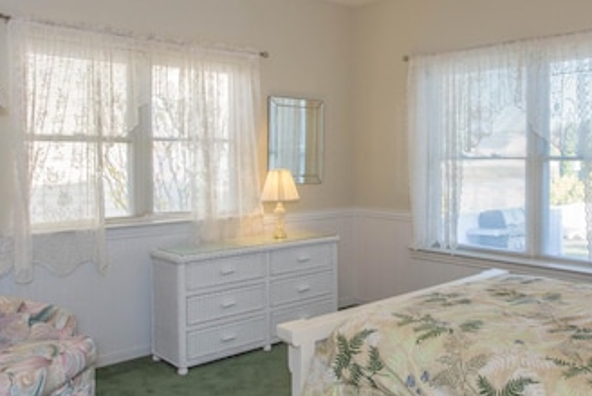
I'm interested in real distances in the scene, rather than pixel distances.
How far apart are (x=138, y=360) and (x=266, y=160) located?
1656mm

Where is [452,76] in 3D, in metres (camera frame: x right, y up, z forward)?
(1.16, 0.90, 4.12)

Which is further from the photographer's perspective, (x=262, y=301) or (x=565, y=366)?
(x=262, y=301)

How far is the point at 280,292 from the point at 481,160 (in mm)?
1724

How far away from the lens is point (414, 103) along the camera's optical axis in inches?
173

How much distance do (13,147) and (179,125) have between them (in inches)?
38.2

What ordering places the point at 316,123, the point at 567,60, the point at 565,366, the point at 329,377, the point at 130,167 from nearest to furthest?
the point at 565,366
the point at 329,377
the point at 567,60
the point at 130,167
the point at 316,123

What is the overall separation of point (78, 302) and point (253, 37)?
218 centimetres

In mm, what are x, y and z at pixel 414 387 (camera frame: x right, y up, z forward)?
(397, -629, 1905)

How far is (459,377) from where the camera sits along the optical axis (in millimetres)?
1800

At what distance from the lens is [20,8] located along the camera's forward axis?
3.60m

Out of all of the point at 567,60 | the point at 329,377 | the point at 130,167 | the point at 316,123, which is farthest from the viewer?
the point at 316,123

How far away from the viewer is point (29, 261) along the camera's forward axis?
3.65m

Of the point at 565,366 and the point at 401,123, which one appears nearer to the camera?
the point at 565,366

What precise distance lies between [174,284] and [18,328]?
2.88 ft

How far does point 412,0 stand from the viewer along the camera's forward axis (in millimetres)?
4456

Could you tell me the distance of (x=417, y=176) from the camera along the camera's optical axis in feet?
14.4

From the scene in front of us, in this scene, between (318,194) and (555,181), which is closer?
(555,181)

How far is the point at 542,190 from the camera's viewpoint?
3689mm

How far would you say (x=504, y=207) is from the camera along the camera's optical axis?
3935mm

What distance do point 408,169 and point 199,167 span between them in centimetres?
158

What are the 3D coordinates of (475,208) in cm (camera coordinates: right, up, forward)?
(133, -8, 413)

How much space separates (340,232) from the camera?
5040 millimetres
